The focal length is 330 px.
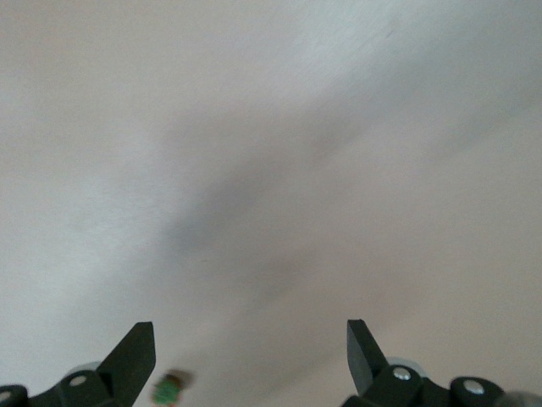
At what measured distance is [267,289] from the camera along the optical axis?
12.59 inches

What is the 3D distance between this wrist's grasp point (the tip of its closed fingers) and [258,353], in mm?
206

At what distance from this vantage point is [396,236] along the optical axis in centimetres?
29.3

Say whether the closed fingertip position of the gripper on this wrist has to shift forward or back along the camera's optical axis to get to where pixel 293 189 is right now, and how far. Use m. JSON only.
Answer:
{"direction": "forward", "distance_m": 0.121}

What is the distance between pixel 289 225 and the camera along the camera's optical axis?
29.6 cm

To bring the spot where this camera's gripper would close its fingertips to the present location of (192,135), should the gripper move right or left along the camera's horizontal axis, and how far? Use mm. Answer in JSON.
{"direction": "left", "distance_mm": 56}

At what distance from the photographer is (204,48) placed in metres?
0.251

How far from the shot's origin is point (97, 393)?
96mm

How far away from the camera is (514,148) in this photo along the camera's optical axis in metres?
0.262

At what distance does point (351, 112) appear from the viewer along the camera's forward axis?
26.0 cm

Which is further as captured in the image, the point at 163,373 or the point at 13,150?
the point at 163,373

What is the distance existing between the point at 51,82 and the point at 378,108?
10.51 inches

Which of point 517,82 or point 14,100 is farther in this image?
point 14,100

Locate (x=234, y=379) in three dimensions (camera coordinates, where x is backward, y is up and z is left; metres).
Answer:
(-0.359, -0.192, 0.043)

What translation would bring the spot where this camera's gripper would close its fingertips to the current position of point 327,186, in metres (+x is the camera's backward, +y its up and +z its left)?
(-0.118, 0.075, -0.057)

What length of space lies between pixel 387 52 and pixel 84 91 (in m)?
0.243

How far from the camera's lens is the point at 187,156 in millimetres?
280

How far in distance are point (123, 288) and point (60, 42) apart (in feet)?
0.737

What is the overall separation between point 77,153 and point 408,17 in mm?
289

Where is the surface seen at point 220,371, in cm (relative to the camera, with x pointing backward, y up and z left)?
(-35.7, -18.3, 5.7)

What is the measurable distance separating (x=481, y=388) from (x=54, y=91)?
33.2 cm

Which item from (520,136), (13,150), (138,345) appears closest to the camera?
(138,345)

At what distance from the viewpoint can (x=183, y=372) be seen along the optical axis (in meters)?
0.359

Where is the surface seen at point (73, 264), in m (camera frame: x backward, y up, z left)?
(-0.322, -0.060, 0.198)

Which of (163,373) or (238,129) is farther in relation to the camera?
(163,373)

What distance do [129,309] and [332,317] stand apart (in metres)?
0.208

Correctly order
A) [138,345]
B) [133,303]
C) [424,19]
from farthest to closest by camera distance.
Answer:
[133,303] → [424,19] → [138,345]
